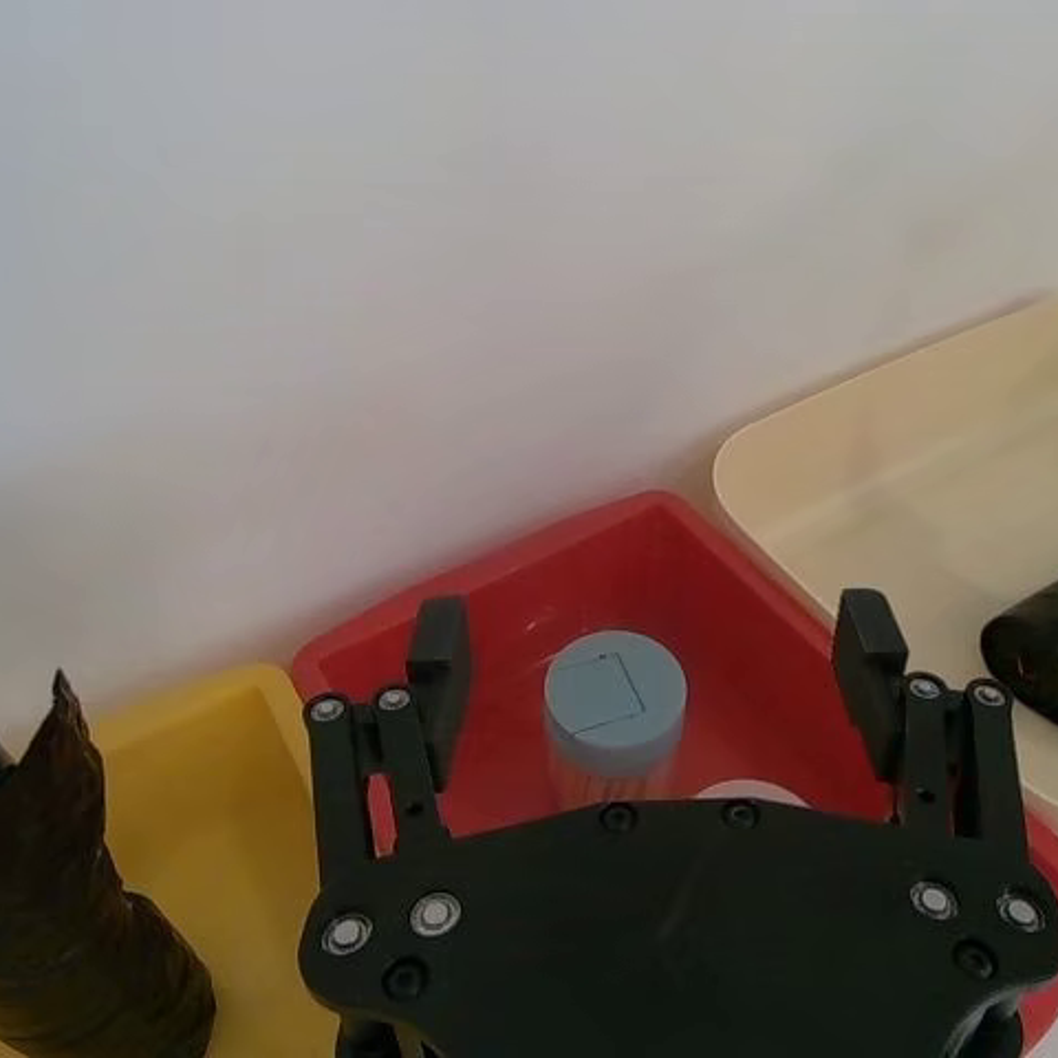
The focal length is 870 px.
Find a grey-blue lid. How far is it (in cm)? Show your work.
Pixel: (613, 688)
Opposite edges: (616, 631), (616, 776)
Apparent size = 776 − 631 = 145 px
True size ≈ 5.3 cm
Depth = focal length × true size ÷ apparent size = 870 × 5.3 ÷ 145 = 31.8 cm
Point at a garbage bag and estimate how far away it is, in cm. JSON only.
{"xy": [65, 964], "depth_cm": 21.2}
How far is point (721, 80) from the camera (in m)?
0.332
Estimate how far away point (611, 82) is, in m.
0.305
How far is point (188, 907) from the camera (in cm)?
31.5
